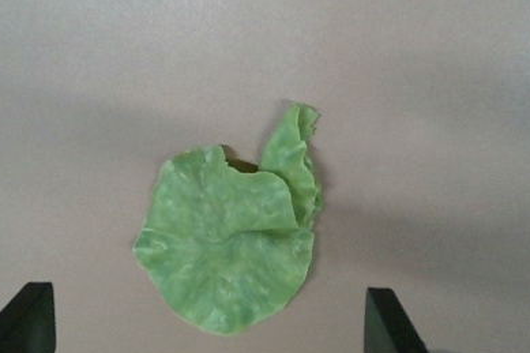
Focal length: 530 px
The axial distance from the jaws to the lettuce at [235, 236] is 0.146 meters.
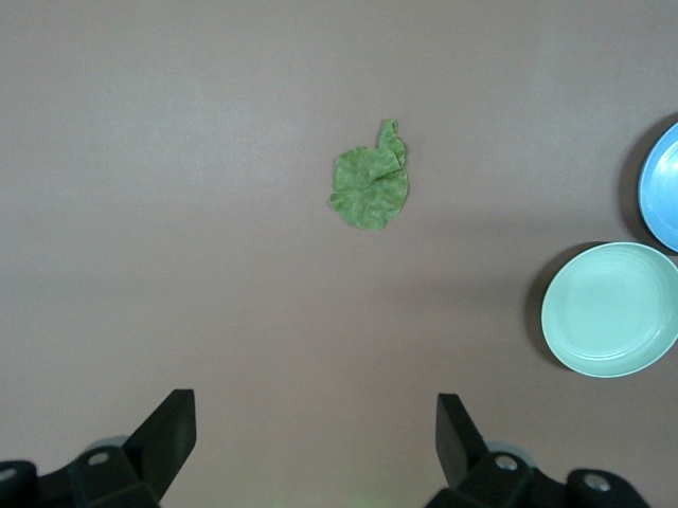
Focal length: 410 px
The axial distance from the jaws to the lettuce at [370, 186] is 0.416 meters.
